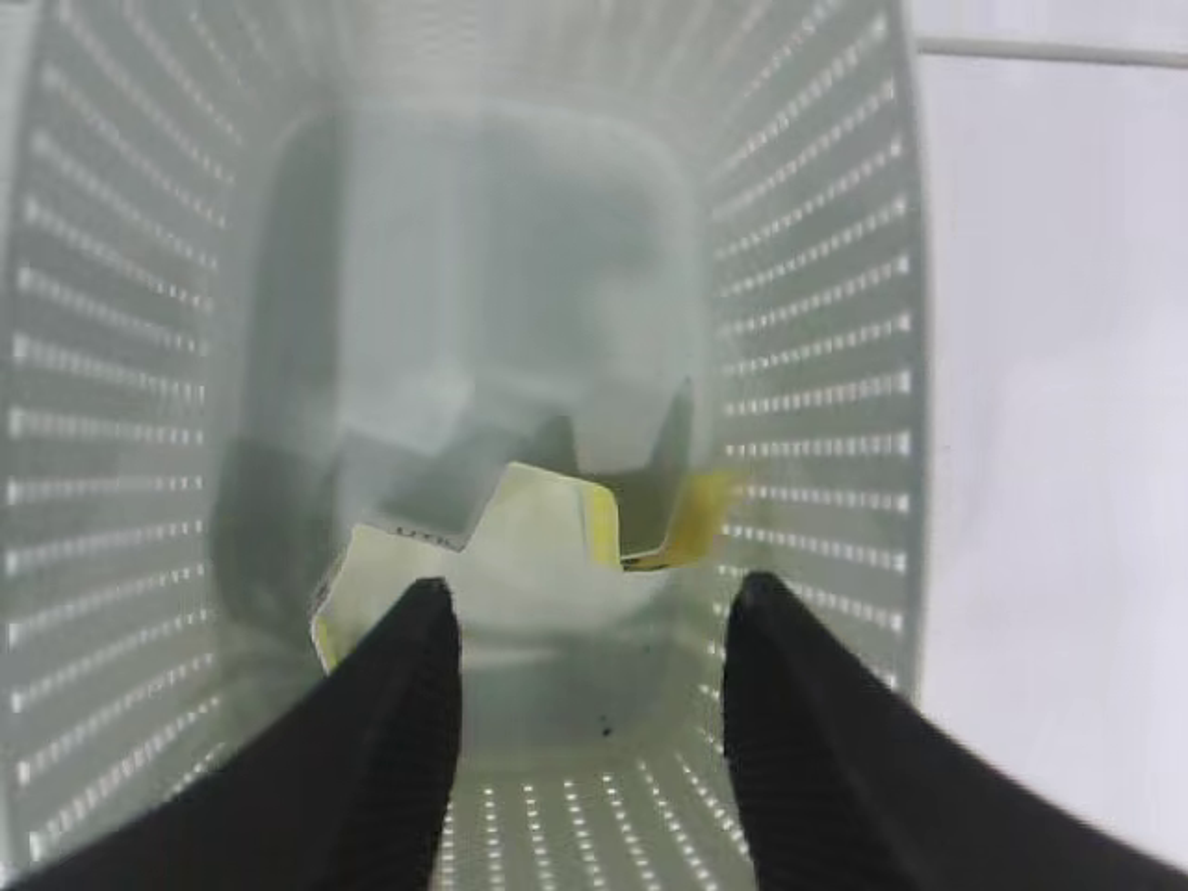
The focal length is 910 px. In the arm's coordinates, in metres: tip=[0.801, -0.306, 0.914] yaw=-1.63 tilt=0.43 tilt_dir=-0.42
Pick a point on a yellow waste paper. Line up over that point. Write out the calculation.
Yellow waste paper: at (541, 529)
Spot straight below the gripper: (508, 492)
Offset right in the picture: about 0.009 m
Offset up in the picture: about -0.011 m
Picture right, in the arm's axes = (cos(yaw), sin(yaw)) = (cos(-1.63), sin(-1.63)) = (-0.059, -0.998)
Picture up, in the arm's axes = (-sin(yaw), cos(yaw)) = (0.998, -0.059)
Move = offset right * picture right + offset up * picture up = 0.009 * (-0.059, -0.998) + (-0.011) * (0.998, -0.059) = (-0.012, -0.008) m
Target = tip + move = (0.801, -0.306) + (-0.012, -0.008) = (0.789, -0.314) m
Length of the move = sqrt((-0.012)^2 + (-0.008)^2) = 0.014 m
Lined up before the move (within 0.02 m)? 0.014 < 0.02, so yes
